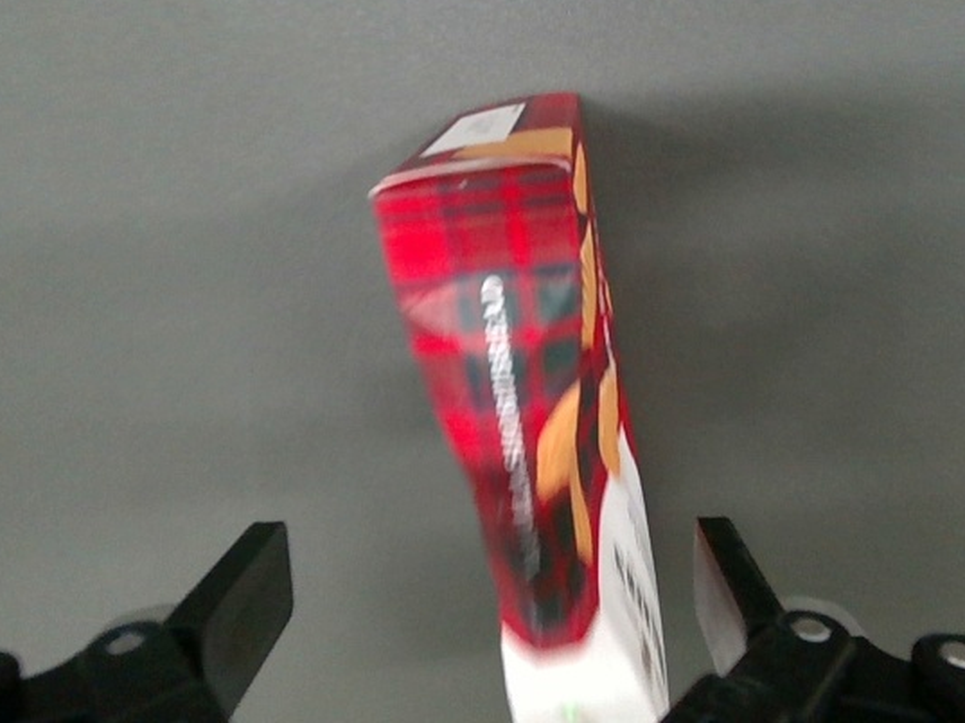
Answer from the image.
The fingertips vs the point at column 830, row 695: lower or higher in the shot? In the shot, the fingertips appear higher than the point at column 830, row 695.
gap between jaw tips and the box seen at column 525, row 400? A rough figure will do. Something like 4 centimeters.
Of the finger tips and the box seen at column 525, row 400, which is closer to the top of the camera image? The box seen at column 525, row 400 is closer to the top edge than the finger tips.
